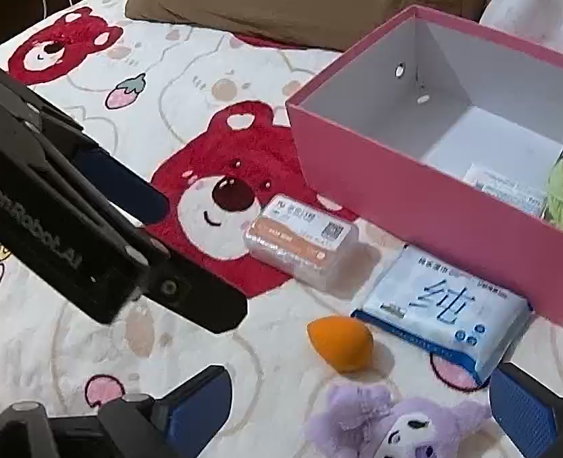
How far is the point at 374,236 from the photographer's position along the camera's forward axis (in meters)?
0.447

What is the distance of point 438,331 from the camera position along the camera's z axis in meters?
0.348

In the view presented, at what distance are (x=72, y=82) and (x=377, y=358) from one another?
640mm

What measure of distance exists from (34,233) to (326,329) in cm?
27.8

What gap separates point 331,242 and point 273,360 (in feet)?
0.355

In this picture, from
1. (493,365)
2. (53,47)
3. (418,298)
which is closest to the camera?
(493,365)

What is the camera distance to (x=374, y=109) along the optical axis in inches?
20.63

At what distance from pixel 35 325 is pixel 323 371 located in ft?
0.888

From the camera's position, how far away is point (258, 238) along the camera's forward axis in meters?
0.434

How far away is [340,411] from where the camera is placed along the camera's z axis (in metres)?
0.315

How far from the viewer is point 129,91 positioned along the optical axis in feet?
2.248

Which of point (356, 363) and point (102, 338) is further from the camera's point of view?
point (102, 338)

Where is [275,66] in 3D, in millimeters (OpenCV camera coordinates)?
(-12, -212, 636)

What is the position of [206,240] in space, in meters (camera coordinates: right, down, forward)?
(-0.071, 0.011, 0.477)

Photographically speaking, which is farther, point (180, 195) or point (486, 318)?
point (180, 195)

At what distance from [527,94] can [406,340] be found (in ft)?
0.934

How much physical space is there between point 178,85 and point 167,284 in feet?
1.848

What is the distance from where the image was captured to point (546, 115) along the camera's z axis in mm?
454

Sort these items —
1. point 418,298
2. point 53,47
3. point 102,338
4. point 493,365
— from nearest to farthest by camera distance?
point 493,365, point 418,298, point 102,338, point 53,47

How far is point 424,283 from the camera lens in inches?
15.25

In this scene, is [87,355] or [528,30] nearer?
[87,355]

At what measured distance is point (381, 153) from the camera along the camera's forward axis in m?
0.367

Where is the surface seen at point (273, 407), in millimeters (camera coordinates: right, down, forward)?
(-9, 131, 358)
